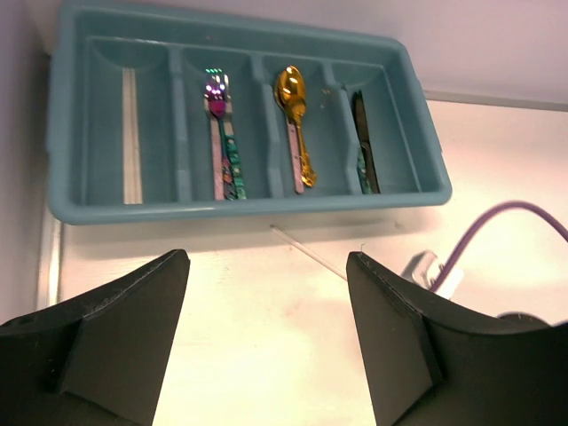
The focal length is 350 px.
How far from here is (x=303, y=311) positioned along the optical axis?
47.6 cm

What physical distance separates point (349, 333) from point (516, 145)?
1.828 ft

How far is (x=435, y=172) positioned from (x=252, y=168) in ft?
0.882

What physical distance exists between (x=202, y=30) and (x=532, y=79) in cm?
67.6

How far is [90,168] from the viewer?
420 mm

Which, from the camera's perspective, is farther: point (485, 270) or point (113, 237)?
point (485, 270)

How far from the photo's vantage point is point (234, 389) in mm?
419

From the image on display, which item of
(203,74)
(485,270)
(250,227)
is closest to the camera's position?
(250,227)

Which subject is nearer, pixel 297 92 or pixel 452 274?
pixel 452 274

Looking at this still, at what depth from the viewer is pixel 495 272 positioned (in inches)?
23.24

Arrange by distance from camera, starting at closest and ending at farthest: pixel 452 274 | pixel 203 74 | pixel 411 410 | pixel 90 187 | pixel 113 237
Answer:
pixel 411 410 → pixel 452 274 → pixel 90 187 → pixel 113 237 → pixel 203 74

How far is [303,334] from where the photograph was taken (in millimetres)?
465

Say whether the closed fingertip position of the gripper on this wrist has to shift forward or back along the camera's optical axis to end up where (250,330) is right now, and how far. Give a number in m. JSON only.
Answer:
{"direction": "forward", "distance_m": 0.299}

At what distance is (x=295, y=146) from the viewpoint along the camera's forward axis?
53.9 centimetres

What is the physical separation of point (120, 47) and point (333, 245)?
409 millimetres

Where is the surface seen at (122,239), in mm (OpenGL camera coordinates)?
(-202, -26, -442)

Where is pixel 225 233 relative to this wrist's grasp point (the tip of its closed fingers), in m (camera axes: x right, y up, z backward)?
(-0.070, -0.004, -0.332)

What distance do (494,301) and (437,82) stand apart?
1.403 ft

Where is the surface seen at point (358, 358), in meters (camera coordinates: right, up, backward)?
(0.108, -0.193, -0.475)

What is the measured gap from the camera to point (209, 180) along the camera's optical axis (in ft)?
1.600

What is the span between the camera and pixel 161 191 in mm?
458

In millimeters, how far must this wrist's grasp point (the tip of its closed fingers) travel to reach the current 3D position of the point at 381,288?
59

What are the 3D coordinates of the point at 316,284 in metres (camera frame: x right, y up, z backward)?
(0.051, -0.093, -0.494)

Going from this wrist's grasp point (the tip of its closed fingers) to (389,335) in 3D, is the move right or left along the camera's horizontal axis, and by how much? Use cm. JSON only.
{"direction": "right", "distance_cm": 3.6}

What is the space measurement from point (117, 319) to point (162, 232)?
1.277ft

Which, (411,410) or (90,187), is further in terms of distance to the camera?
(90,187)

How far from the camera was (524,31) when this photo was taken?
23.08 inches
